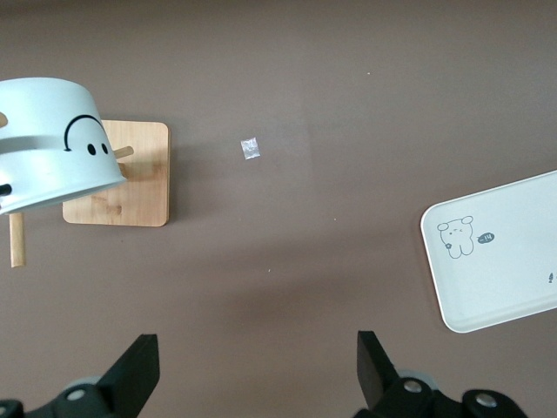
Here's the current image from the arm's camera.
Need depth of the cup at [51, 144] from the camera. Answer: Its depth is about 244mm.
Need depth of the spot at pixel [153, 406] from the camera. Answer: Its depth is about 557mm.
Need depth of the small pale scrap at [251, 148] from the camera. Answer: Its depth is about 529mm.
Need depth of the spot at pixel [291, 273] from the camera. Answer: Its depth is about 544mm.
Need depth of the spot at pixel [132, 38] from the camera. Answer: Its depth is about 514mm.
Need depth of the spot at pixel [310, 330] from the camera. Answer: Its depth is about 552mm.
